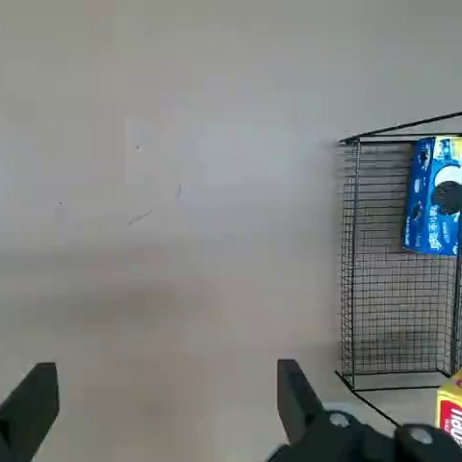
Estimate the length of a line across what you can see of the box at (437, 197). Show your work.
True size ≈ 17.1 cm
Opposite edges: (431, 253), (445, 136)
Apparent size = √((445 - 431)² + (253 - 136)²) = 118 px
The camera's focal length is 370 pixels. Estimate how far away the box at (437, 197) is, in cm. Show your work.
Depth = focal length · true size / apparent size = 370 · 17.1 / 118 = 53.6 cm
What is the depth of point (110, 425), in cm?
65.3
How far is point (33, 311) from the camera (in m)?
0.63
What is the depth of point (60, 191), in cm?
60.4
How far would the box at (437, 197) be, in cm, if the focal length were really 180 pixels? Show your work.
Depth = focal length · true size / apparent size = 180 · 17.1 / 118 = 26.1 cm
